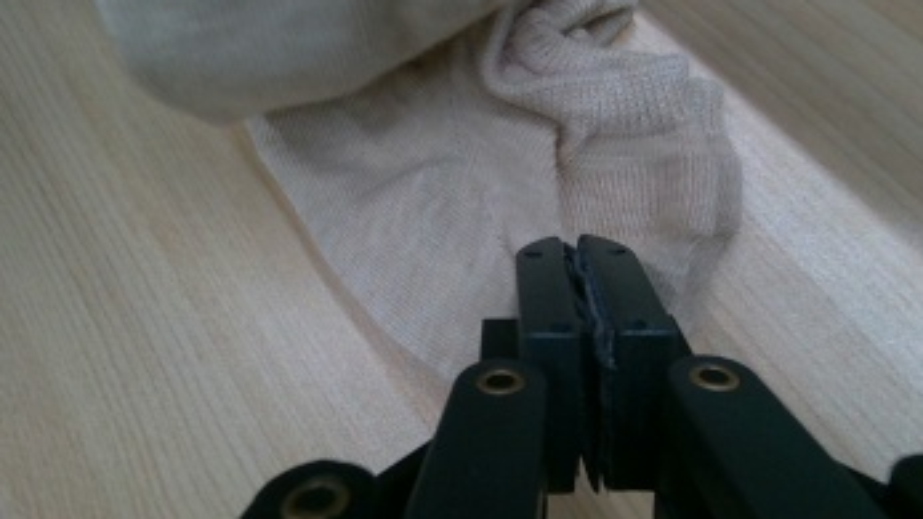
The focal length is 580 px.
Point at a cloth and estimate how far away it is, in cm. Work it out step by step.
Pixel: (530, 134)
Edge pixels: (341, 279), (693, 81)
Apparent size = √((693 − 341)² + (279 − 81)²) = 404 px
True size ≈ 8.0 cm
Distance from the camera = focal length × true size / apparent size = 580 × 8.0 / 404 = 11.5 cm
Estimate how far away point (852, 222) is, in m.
0.113
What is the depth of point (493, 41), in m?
0.111
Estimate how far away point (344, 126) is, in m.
0.122
